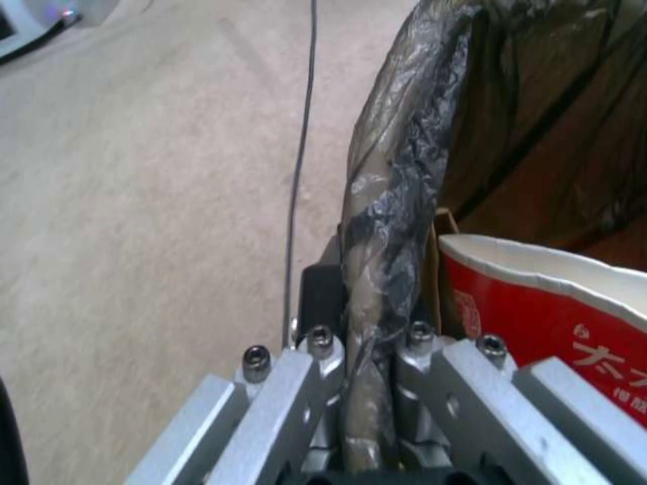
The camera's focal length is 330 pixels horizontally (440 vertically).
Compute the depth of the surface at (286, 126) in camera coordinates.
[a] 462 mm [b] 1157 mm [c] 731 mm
c
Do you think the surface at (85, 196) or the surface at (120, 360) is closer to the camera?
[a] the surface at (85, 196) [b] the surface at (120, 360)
b
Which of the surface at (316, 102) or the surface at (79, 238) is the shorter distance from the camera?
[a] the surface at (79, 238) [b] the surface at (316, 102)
a
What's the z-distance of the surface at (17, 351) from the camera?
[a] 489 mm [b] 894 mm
a
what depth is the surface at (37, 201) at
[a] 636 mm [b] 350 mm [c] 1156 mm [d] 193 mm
a
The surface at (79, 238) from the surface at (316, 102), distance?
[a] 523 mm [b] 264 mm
a
